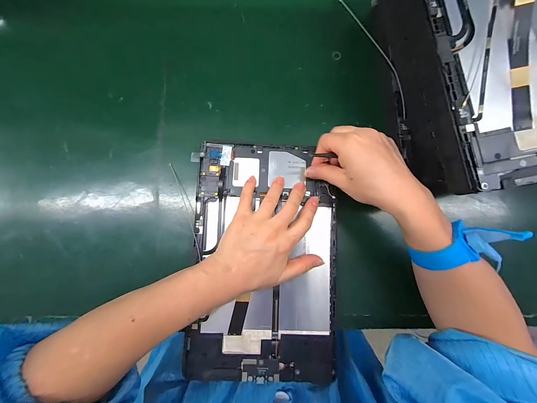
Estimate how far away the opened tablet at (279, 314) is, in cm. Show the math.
Edges: (268, 144), (259, 382)
True size: about 24.8 cm
Size in pixels = sqrt((268 - 259)^2 + (382 - 144)^2) = 238 px
Focal length: about 230 px
Distance from the camera = focal length * true size / size in pixels = 230 * 24.8 / 238 = 24.0 cm
